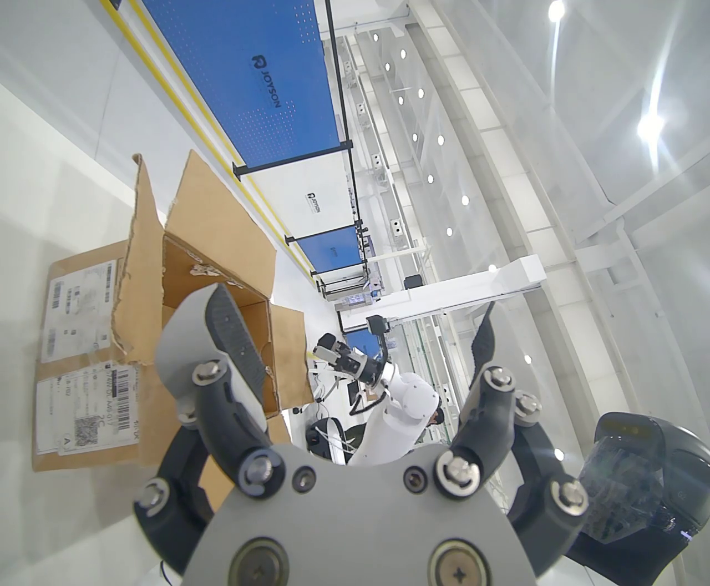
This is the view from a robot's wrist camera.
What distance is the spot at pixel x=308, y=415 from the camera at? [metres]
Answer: 2.99
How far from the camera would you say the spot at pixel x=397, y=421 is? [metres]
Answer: 0.55
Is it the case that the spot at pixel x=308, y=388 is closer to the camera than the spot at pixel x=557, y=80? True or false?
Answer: True
